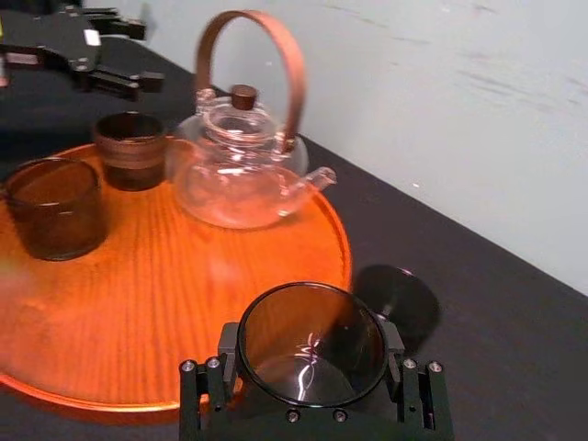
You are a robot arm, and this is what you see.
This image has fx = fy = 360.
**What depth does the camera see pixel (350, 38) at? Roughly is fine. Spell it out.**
forty-seven centimetres

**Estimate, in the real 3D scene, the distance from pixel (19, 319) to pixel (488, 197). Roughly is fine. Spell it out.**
forty-seven centimetres

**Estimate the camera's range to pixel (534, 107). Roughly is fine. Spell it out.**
thirty-seven centimetres

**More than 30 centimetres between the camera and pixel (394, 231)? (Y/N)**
Y

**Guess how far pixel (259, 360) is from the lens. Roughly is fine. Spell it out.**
nineteen centimetres

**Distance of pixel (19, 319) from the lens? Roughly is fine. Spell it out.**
twenty-five centimetres

